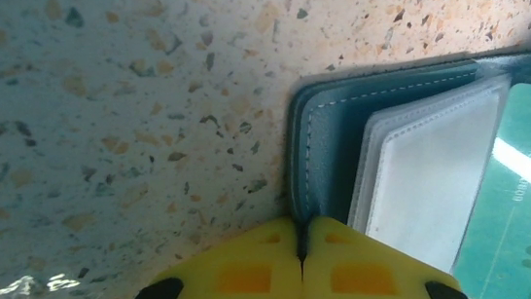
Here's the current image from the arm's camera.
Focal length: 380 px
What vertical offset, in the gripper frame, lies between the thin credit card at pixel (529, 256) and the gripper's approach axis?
1.3in down
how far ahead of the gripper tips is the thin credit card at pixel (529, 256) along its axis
~0.9in
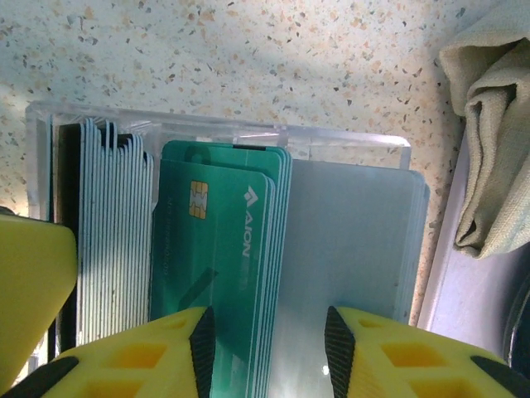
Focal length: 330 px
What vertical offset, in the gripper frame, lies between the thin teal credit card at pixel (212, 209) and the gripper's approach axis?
1.2in up
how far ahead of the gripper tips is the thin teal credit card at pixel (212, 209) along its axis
~0.5in
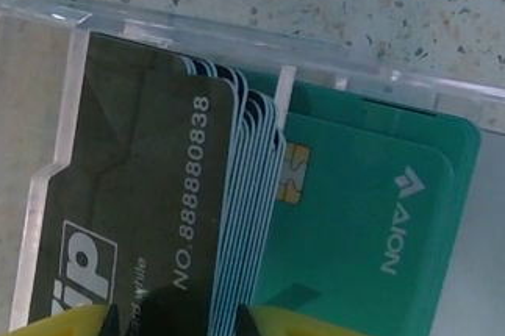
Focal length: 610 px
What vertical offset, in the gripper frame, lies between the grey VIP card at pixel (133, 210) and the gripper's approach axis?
0.8in up
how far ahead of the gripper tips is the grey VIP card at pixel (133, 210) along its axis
~0.2in
